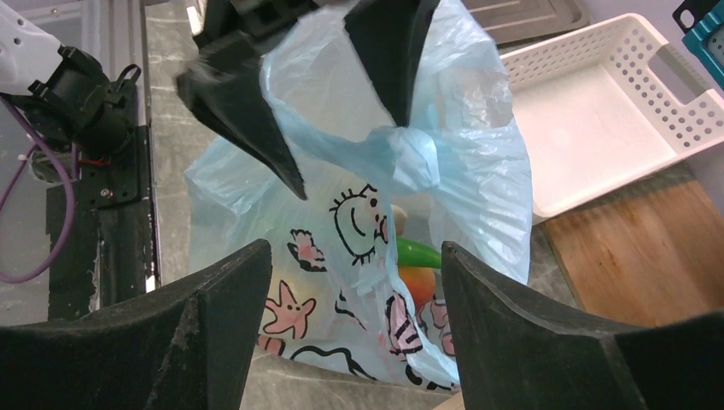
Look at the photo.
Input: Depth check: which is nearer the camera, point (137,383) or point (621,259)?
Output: point (137,383)
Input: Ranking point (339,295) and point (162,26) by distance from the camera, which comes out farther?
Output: point (162,26)
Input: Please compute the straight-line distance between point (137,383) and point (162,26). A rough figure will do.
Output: 684 mm
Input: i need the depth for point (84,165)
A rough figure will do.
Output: 482 mm
